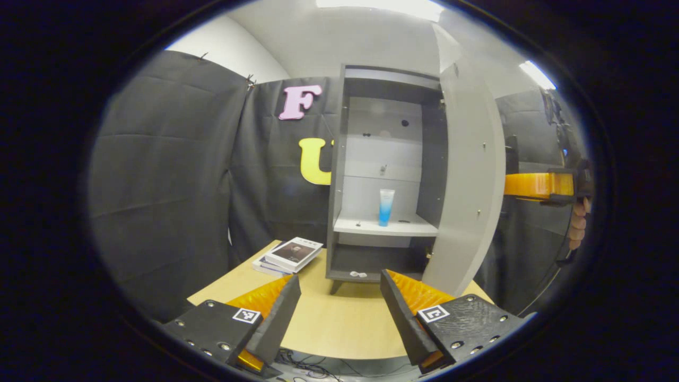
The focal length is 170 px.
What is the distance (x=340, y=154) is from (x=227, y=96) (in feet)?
3.710

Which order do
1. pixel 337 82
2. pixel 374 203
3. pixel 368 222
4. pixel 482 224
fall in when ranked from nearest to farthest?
pixel 482 224
pixel 368 222
pixel 374 203
pixel 337 82

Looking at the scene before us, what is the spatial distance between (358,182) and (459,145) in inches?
19.87

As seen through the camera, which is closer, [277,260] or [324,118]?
[277,260]

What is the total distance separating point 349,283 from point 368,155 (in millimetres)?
703

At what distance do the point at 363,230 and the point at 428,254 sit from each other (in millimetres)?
277

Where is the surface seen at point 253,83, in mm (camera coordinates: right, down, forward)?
(-749, -1093, 1052)

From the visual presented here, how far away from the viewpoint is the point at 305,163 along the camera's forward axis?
1.064 metres

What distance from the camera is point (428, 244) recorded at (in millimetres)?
570

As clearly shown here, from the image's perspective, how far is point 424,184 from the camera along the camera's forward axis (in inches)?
28.17

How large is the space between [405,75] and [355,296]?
1.041 meters

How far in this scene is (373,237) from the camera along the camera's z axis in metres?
0.845

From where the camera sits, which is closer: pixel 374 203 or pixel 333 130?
pixel 374 203

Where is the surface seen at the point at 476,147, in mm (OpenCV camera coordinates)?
(350, -132, 310)

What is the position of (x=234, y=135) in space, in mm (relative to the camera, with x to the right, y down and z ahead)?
(-776, -489, 1024)

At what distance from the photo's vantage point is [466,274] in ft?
0.939

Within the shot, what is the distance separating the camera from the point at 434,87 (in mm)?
450

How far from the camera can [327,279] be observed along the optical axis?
28.17 inches

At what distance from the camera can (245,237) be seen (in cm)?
106.5

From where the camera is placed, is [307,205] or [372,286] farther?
[307,205]

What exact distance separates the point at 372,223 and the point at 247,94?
144.5 cm

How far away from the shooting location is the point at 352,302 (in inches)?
21.85

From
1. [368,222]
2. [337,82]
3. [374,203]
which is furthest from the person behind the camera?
[337,82]
